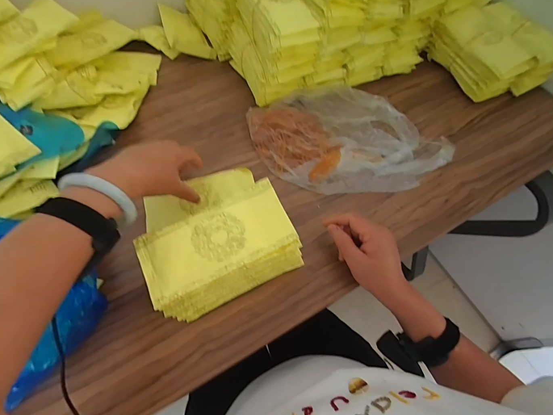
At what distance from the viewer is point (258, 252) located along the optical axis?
342 mm

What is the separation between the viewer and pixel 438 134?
20.68 inches

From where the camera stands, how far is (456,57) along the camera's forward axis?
0.56 metres

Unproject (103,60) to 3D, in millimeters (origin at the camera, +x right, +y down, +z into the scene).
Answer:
(-338, -287, 603)

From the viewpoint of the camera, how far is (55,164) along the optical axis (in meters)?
0.46

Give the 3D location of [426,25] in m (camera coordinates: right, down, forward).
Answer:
(0.300, -0.361, 0.572)

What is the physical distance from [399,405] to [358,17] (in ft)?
1.69

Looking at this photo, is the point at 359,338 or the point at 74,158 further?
the point at 359,338

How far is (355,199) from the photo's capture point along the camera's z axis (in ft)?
1.58

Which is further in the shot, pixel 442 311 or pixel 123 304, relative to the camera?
pixel 442 311

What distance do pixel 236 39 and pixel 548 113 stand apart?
0.61 metres

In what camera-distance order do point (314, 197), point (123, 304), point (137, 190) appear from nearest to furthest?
point (137, 190) → point (123, 304) → point (314, 197)

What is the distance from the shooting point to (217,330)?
0.38 meters

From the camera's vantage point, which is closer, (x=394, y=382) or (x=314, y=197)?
(x=394, y=382)

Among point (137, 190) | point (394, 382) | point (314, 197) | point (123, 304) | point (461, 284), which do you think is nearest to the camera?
point (394, 382)

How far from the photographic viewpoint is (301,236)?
17.64 inches

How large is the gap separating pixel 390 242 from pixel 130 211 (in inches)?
12.16

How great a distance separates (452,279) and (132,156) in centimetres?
126.6

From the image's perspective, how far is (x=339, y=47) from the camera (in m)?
0.50

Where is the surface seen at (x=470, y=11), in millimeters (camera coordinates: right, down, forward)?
(376, -378, 553)

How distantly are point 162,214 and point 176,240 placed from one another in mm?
125

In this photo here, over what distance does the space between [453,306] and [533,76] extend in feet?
3.14

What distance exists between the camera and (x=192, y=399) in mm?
546
